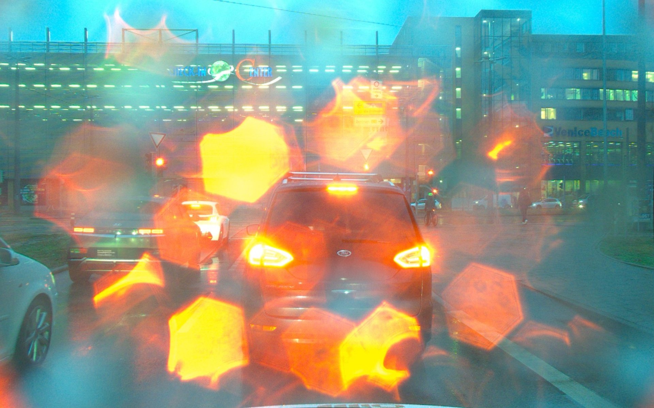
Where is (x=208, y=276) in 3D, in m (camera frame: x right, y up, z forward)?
(-3.96, -2.31, 17.61)

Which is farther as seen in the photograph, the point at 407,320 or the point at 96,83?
the point at 96,83

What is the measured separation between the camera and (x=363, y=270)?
4.69m

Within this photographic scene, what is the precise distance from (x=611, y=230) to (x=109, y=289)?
18.3m

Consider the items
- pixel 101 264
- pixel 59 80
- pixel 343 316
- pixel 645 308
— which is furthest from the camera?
pixel 59 80

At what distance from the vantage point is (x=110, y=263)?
958cm

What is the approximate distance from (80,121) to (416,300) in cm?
8457

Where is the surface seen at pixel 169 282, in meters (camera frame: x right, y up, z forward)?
(-2.95, -1.40, 9.93)

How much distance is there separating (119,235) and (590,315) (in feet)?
25.1

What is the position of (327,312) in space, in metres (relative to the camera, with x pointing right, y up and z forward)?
(-0.04, -0.90, 4.64)

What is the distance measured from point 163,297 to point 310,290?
19.1ft

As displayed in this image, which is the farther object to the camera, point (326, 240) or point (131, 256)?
point (131, 256)

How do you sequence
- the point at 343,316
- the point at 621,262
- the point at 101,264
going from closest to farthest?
the point at 343,316
the point at 101,264
the point at 621,262

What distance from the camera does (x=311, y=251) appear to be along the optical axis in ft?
15.4

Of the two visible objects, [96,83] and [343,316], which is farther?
[96,83]

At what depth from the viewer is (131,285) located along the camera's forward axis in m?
9.61

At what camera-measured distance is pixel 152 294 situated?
380 inches

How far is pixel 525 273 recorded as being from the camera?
10.9m

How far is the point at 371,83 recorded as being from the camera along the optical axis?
2716 centimetres

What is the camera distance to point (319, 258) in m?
4.72

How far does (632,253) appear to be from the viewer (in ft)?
43.8

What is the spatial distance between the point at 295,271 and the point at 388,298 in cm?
82

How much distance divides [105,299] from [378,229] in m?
6.63
